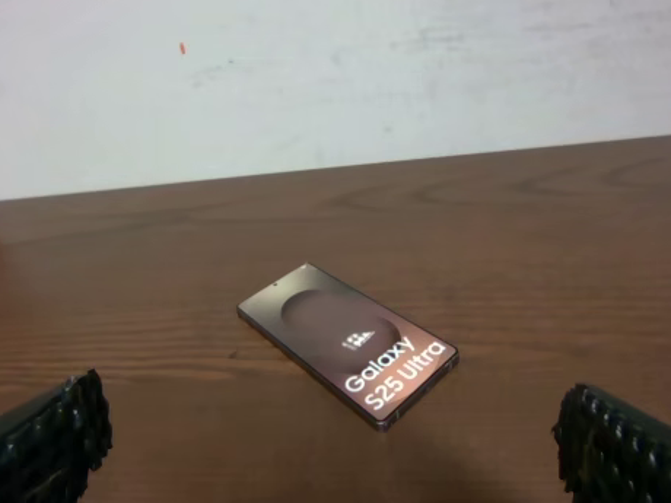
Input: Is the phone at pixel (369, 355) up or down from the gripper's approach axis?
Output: Down.
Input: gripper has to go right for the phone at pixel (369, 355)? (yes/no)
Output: Yes.
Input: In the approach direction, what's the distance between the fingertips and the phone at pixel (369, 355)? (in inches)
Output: 7.1 in.
